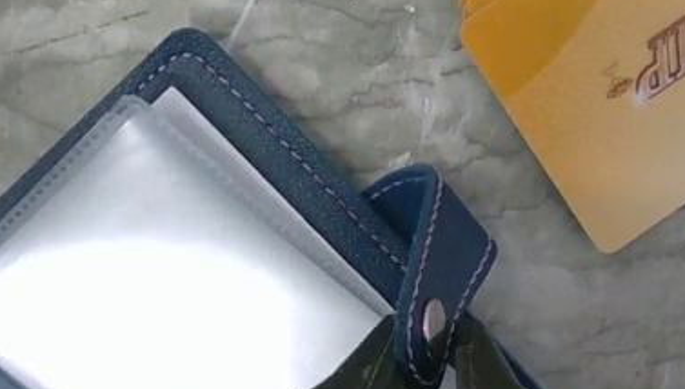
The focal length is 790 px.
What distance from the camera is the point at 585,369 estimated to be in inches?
6.40

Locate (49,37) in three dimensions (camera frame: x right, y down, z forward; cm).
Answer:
(-5.1, -2.8, 15.0)

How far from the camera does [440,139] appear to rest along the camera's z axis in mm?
152

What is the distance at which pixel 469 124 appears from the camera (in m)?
0.152

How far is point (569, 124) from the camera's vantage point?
14.6 centimetres

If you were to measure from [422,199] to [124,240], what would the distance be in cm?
5.4

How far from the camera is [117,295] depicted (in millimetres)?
150

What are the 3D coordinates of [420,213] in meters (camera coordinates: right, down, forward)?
(0.014, 0.003, 0.137)

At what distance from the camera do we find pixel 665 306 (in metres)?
0.159

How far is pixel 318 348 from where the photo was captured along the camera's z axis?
0.501ft

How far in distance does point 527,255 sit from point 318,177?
46 millimetres

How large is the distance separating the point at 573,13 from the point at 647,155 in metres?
0.031

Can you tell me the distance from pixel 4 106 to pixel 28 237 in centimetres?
2.4

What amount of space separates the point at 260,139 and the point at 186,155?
0.013m

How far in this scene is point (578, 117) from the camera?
0.479 ft

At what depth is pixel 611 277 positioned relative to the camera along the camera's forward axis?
15.8 cm

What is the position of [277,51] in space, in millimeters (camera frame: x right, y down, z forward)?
(-11, -26, 149)

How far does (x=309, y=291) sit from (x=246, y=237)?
0.015 metres
